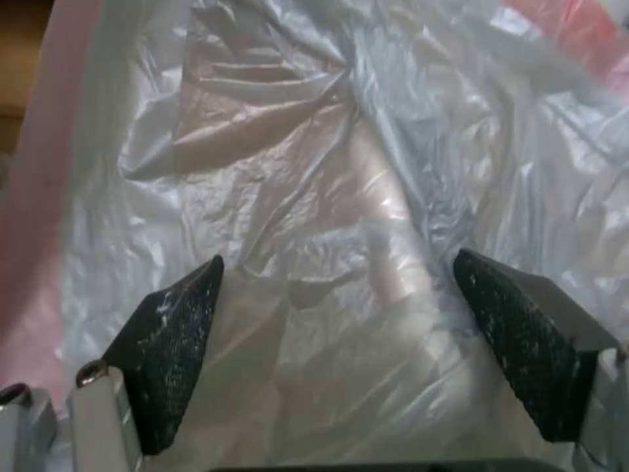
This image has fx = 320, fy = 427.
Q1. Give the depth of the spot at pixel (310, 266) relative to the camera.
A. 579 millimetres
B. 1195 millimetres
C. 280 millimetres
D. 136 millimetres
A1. D.

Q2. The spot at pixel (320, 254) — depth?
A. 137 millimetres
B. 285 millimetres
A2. A.

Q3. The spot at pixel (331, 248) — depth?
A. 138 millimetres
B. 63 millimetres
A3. A.

